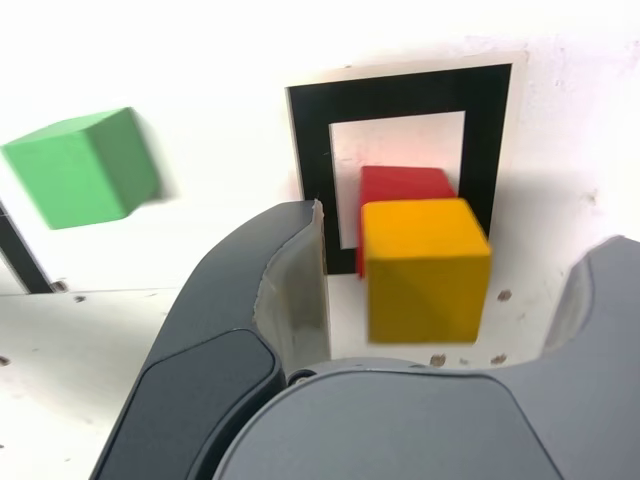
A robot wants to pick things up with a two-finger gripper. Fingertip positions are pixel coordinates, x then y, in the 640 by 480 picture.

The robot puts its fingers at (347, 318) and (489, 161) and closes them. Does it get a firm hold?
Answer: Yes

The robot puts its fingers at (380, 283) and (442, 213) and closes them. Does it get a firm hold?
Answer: No

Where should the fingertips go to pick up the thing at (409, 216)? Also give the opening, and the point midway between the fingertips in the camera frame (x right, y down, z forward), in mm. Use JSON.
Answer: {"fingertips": [[335, 255], [493, 253]], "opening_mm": 63, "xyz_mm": [39, 6, 157]}

